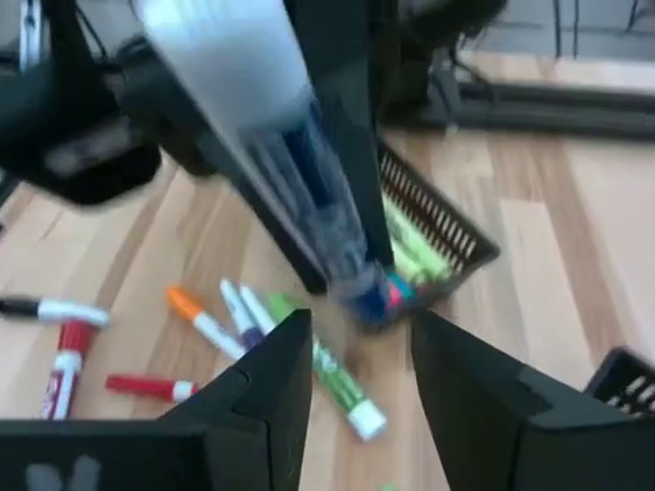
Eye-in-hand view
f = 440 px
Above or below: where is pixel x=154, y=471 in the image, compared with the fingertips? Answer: below
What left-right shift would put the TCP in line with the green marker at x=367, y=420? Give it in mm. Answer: right 18 mm
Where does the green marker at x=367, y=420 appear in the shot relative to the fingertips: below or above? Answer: below
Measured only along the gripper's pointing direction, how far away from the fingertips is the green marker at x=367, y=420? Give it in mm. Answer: 117 mm
